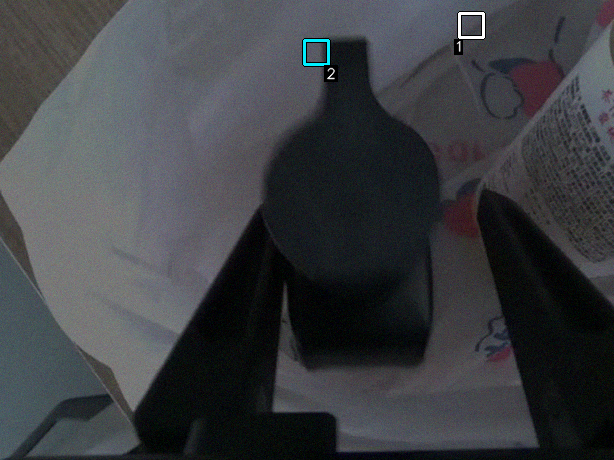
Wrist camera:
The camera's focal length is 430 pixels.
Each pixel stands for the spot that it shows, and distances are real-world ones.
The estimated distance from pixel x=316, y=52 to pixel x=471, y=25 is 0.078m.
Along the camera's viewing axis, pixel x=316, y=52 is 0.196m out.
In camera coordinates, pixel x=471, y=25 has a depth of 0.202m.
